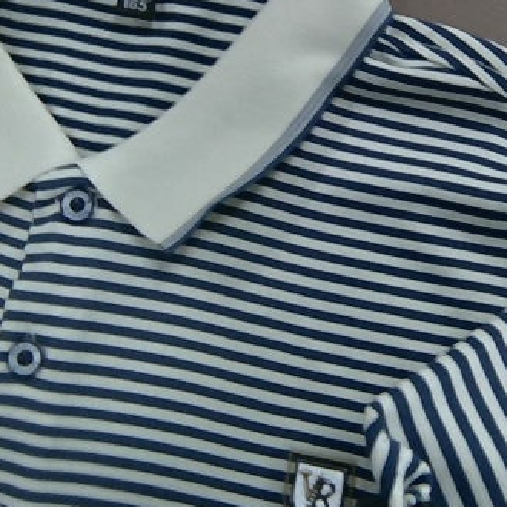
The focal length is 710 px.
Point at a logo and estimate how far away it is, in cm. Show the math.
Pixel: (318, 484)
Opposite edges: (286, 488), (345, 501)
Size in the image = sqrt((345 - 286)**2 + (501 - 488)**2) = 60 px
Actual size ~ 1.8 cm
Depth = focal length * actual size / size in the image = 710 * 1.8 / 60 = 21.3 cm
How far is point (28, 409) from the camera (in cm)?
21.9
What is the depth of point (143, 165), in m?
0.24
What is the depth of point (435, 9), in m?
0.26
